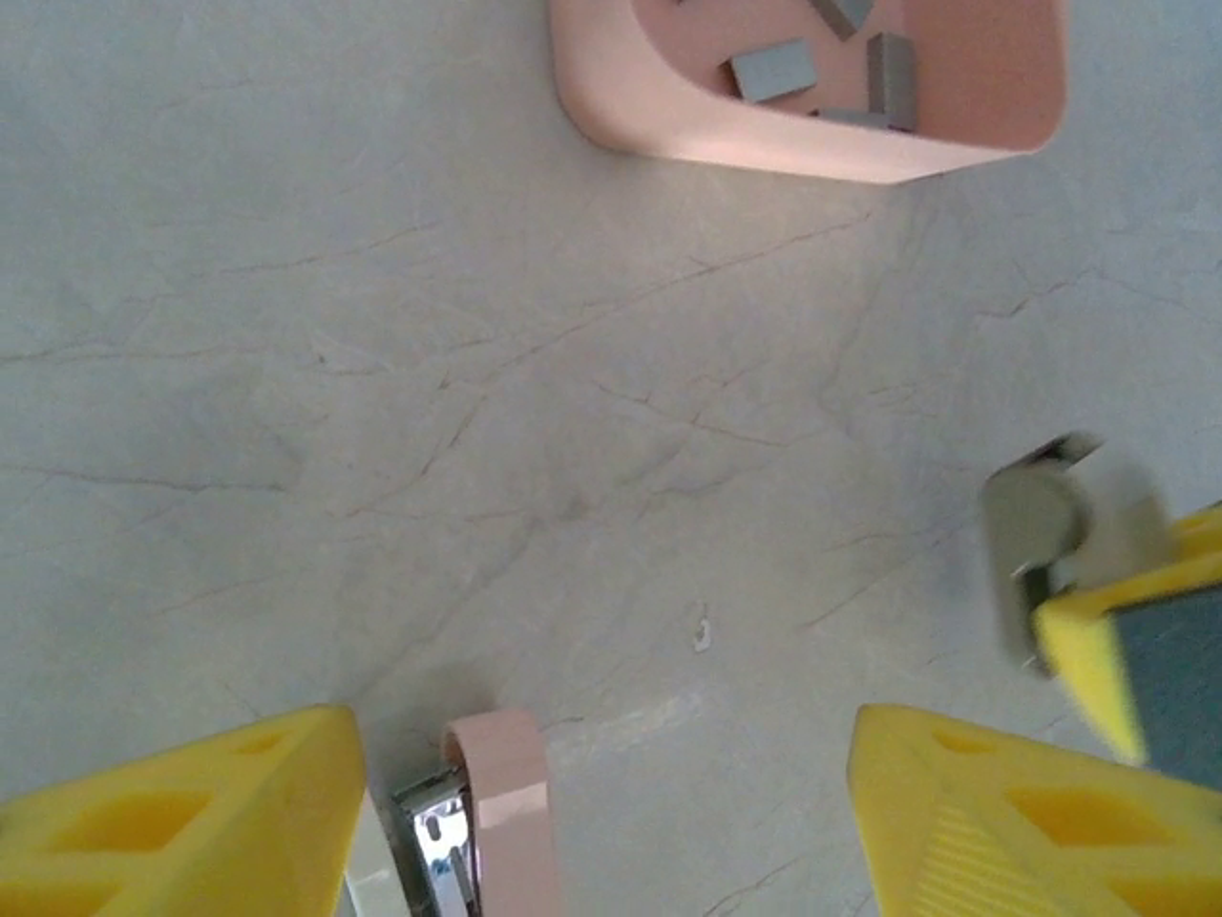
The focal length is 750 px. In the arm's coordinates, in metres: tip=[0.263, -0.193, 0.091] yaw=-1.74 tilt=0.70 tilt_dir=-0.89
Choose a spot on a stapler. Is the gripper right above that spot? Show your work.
Stapler: pixel (503, 812)
Where the gripper would land: (434, 647)
Offset right in the image ≈ 0.006 m
Offset up in the image ≈ -0.027 m
Image right, in the arm's axes = (cos(yaw), sin(yaw)) = (cos(-1.74), sin(-1.74)) = (-0.168, -0.986)
Image up, in the arm's axes = (-sin(yaw), cos(yaw)) = (0.986, -0.168)
Move = offset right · image right + offset up · image up = 0.006 · (-0.168, -0.986) + (-0.027) · (0.986, -0.168) = (-0.028, -0.001) m
Goal = tip + move = (0.263, -0.193) + (-0.028, -0.001) = (0.235, -0.194) m
Length of the move = √((-0.028)² + (-0.001)²) = 0.028 m
Lined up (within 0.02 m)? 0.028 ≥ 0.02, so no
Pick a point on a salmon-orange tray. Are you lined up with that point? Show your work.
Salmon-orange tray: pixel (631, 96)
Where the gripper would land: (434, 647)
Offset right in the image ≈ 0.030 m
Offset up in the image ≈ 0.111 m
Image right, in the arm's axes = (cos(yaw), sin(yaw)) = (cos(-1.74), sin(-1.74)) = (-0.168, -0.986)
Image up, in the arm's axes = (-sin(yaw), cos(yaw)) = (0.986, -0.168)
Move = offset right · image right + offset up · image up = 0.030 · (-0.168, -0.986) + 0.111 · (0.986, -0.168) = (0.104, -0.048) m
Goal = tip + move = (0.263, -0.193) + (0.104, -0.048) = (0.367, -0.241) m
Length of the move = √(0.104² + (-0.048)²) = 0.115 m
Lined up (within 0.02 m)? 0.115 ≥ 0.02, so no
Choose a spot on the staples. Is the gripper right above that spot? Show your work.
Staples: pixel (772, 71)
Where the gripper would land: (434, 647)
Offset right in the image ≈ 0.083 m
Offset up in the image ≈ 0.139 m
Image right, in the arm's axes = (cos(yaw), sin(yaw)) = (cos(-1.74), sin(-1.74)) = (-0.168, -0.986)
Image up, in the arm's axes = (-sin(yaw), cos(yaw)) = (0.986, -0.168)
Move = offset right · image right + offset up · image up = 0.083 · (-0.168, -0.986) + 0.139 · (0.986, -0.168) = (0.123, -0.105) m
Goal = tip + move = (0.263, -0.193) + (0.123, -0.105) = (0.386, -0.298) m
Length of the move = √(0.123² + (-0.105)²) = 0.162 m
Lined up (within 0.02 m)? 0.162 ≥ 0.02, so no
